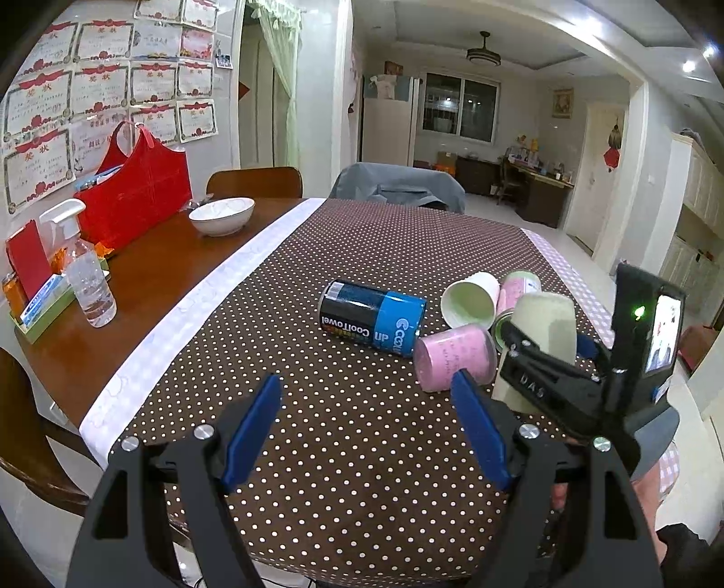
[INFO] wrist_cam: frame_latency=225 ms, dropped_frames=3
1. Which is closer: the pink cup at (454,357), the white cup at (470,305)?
pink cup
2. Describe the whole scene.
A home dining area has a wooden table partly covered by a brown cloth with white dots, with cylindrical containers lying and standing on it. A red bag, a white bowl and a clear pump bottle sit on the bare wood at the left, below certificates on the wall. Behind the table are a draped chair, a refrigerator, a window and a desk, and another gripper device is at the right.
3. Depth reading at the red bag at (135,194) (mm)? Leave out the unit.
548
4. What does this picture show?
A dining table with a polka-dot cloth holds several cylindrical containers, with black and blue gripper jaws in the foreground and a second gripper device at the right.
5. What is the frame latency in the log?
The frame latency is 225 ms.
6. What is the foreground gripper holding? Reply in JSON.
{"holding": null}
